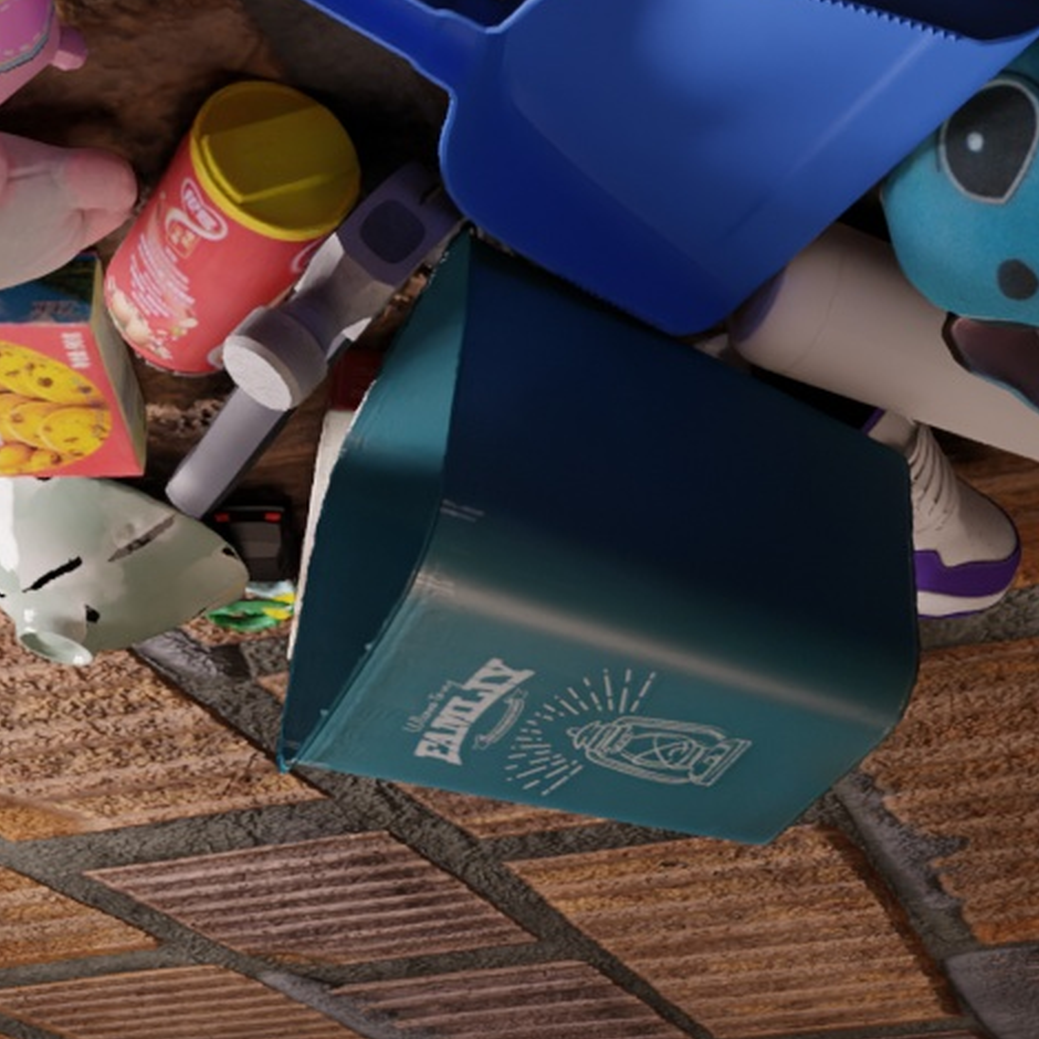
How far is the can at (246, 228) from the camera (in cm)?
80.8
